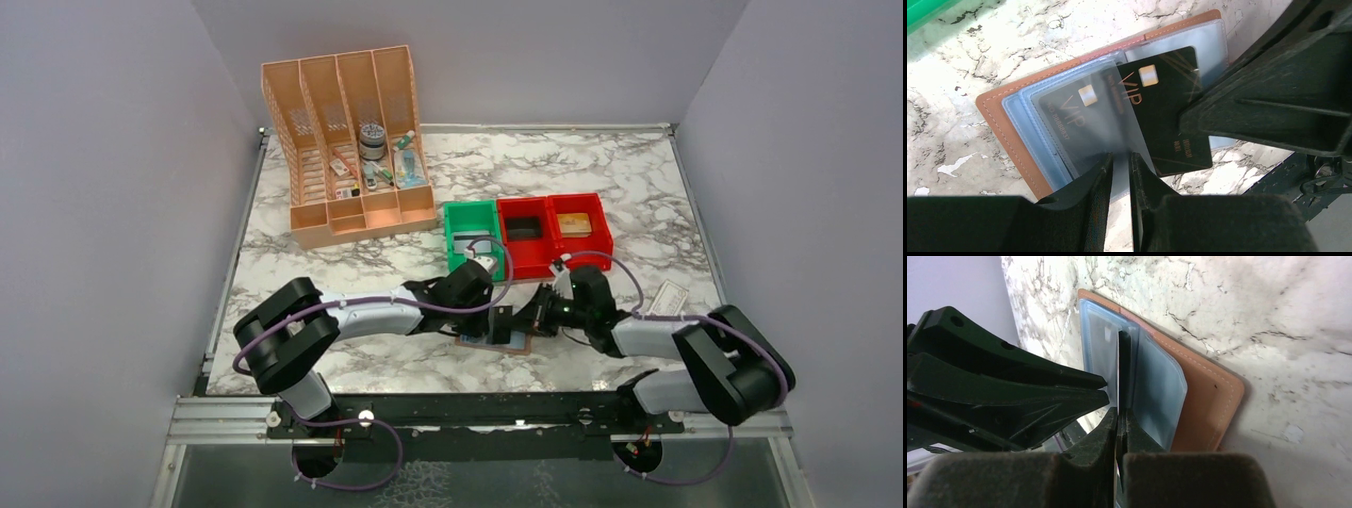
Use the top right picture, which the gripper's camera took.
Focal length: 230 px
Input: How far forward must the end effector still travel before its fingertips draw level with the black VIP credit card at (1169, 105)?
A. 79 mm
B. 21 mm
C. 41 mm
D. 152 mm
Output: B. 21 mm
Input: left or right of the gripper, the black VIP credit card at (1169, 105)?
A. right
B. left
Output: A. right
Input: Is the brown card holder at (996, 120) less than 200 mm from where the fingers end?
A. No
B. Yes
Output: B. Yes
